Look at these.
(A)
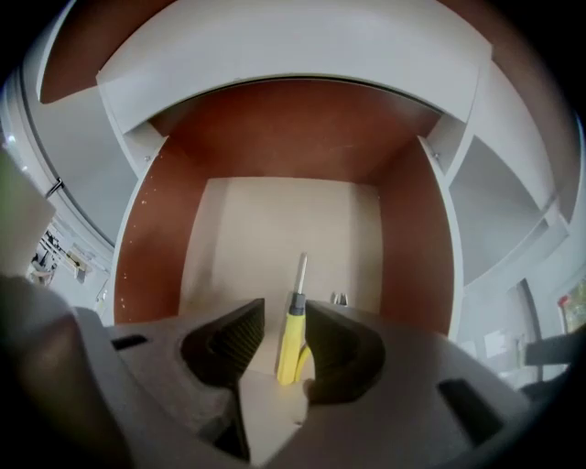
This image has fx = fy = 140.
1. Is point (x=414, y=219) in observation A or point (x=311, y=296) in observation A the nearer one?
point (x=414, y=219) in observation A
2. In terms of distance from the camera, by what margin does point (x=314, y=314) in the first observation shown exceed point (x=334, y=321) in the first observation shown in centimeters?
2.2 cm
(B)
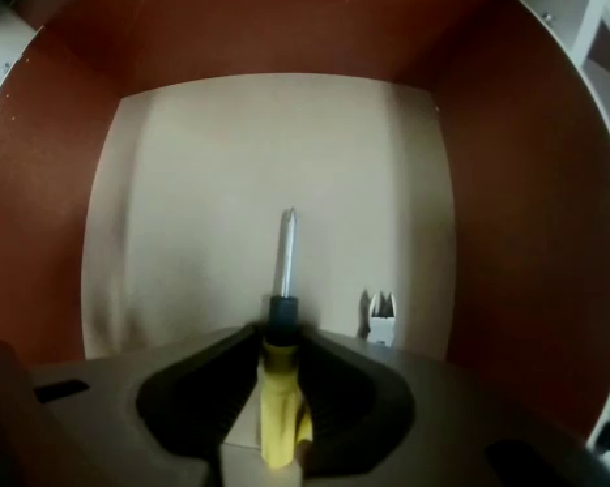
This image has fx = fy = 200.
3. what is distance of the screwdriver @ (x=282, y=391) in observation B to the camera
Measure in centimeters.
10.1 cm
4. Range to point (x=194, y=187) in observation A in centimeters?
18.3 cm
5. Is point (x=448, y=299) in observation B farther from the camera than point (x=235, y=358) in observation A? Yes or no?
yes
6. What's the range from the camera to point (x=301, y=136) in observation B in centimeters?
11.7 cm
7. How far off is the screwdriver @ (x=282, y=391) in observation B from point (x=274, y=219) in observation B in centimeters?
10.1 cm
